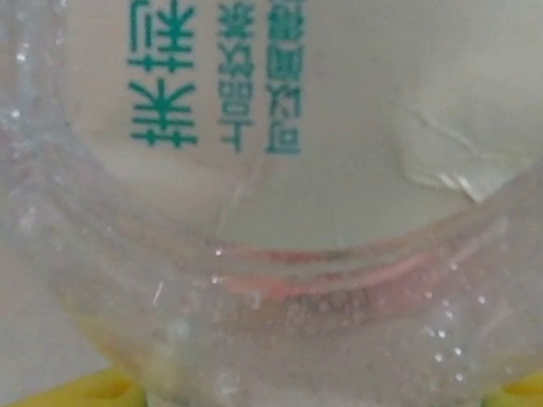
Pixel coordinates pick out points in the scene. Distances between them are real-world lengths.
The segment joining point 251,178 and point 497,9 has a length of 30 mm.
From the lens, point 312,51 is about 62 mm away.
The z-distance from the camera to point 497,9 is 63 mm.
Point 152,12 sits 63 mm from the camera.
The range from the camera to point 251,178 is 66 mm.
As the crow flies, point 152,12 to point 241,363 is 38 mm.
